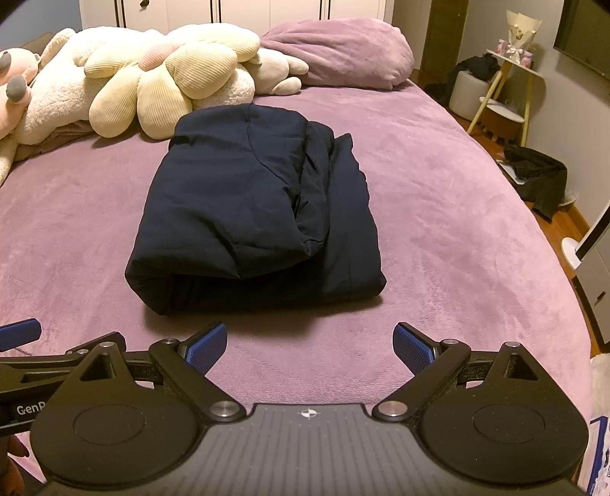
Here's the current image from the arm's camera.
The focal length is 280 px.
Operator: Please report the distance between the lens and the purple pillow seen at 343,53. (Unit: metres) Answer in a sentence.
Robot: The camera sees the purple pillow seen at 343,53 at a depth of 0.704 m.
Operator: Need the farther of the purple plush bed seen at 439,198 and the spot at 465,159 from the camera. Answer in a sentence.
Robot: Between the purple plush bed seen at 439,198 and the spot at 465,159, the more distant from the lens is the spot at 465,159.
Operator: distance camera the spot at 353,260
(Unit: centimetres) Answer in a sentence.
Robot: Seen from the camera, the spot at 353,260 lies at a depth of 26.9 cm.
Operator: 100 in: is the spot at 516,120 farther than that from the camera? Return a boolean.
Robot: False
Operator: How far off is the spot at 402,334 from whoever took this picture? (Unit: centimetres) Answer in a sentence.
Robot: The spot at 402,334 is at a depth of 11.3 cm.
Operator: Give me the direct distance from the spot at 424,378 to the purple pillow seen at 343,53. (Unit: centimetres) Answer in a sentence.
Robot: Measured point to point, the spot at 424,378 and the purple pillow seen at 343,53 are 91.8 cm apart.
